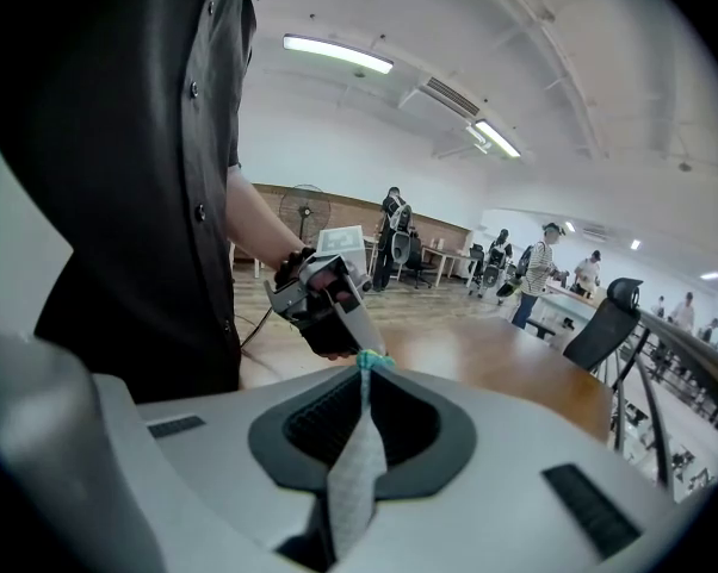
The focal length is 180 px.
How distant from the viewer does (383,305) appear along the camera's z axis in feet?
7.926

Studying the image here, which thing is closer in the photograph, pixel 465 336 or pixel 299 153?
pixel 465 336

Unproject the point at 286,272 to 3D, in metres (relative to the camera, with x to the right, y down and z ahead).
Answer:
(-0.103, -0.020, 0.248)

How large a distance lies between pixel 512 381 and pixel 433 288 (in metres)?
3.233

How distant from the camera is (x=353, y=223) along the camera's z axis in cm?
332.0

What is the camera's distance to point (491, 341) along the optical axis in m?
0.513

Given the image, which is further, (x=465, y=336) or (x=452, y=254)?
(x=452, y=254)

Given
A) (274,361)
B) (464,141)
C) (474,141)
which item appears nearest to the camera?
(274,361)

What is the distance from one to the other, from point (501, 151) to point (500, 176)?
37.34 inches

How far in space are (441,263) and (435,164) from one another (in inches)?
84.32

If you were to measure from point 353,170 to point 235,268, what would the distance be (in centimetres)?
264.3

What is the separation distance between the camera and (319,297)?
0.233 m

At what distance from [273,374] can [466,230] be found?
504.7 cm

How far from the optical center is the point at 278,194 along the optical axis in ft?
8.775

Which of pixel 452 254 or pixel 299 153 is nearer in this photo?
pixel 299 153

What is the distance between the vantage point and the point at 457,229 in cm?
397.6

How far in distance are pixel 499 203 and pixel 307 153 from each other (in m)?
4.461

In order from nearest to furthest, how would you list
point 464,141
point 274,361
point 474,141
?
point 274,361
point 474,141
point 464,141

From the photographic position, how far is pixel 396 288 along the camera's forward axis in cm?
307.7

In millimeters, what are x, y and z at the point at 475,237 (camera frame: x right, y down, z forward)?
(3221, -1331, 4315)

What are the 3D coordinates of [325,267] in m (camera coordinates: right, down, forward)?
(-0.040, -0.022, 0.208)

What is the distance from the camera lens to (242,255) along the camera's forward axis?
285.3 centimetres

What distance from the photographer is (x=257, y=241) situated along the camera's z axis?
261mm
